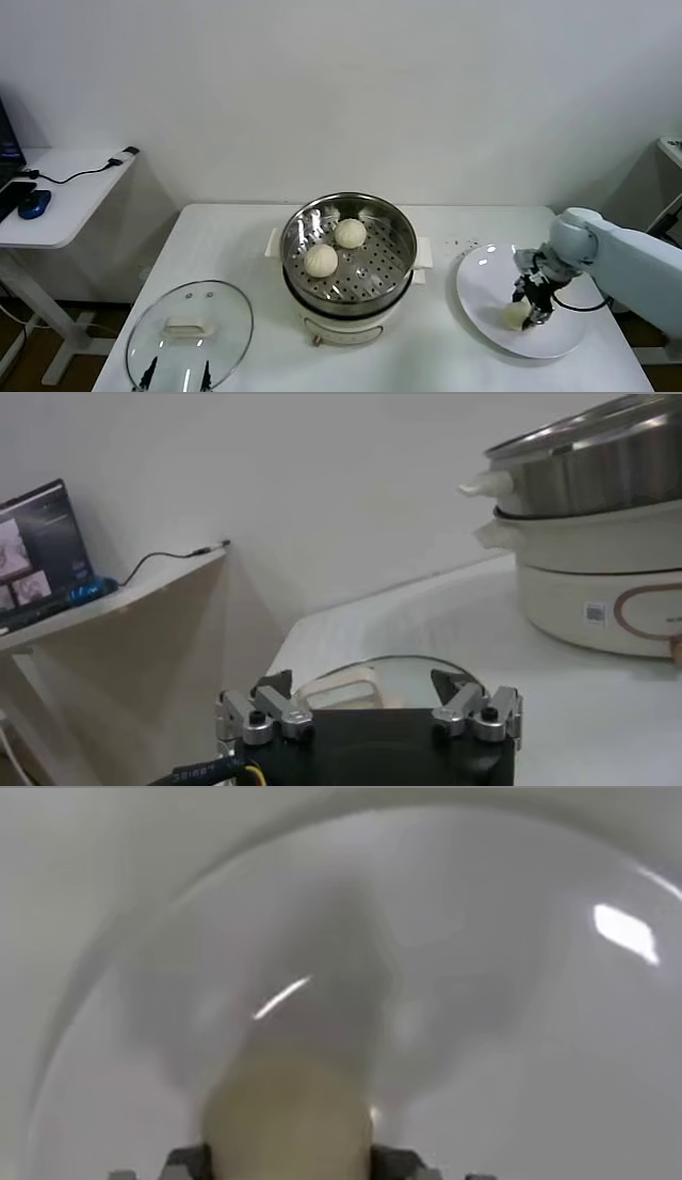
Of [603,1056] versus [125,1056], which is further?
[603,1056]

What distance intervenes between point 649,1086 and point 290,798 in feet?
0.62

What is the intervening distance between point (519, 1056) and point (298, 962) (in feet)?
0.33

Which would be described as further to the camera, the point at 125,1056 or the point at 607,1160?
the point at 607,1160

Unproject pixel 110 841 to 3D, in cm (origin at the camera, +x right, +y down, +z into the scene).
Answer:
(-9.6, -5.9, 24.8)

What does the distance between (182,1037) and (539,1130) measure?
0.505 feet

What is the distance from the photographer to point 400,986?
256 millimetres

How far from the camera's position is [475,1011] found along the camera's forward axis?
262mm

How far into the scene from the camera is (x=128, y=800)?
0.818ft

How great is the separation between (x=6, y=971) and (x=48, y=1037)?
0.03 m

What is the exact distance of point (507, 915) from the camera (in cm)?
25.6

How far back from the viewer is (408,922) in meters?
0.25

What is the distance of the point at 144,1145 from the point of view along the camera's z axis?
9.36 inches

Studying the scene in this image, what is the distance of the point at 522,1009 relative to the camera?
26.4 centimetres

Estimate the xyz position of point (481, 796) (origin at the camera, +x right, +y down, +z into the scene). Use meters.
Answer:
(0.057, -0.077, 0.269)

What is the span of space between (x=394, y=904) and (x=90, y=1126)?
147mm

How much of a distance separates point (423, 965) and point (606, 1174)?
0.12 m

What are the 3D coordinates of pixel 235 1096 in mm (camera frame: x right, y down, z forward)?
(-39, 42, 225)

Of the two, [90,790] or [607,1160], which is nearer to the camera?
[90,790]

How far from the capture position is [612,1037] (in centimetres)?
26.9

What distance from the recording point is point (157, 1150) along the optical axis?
0.24 m
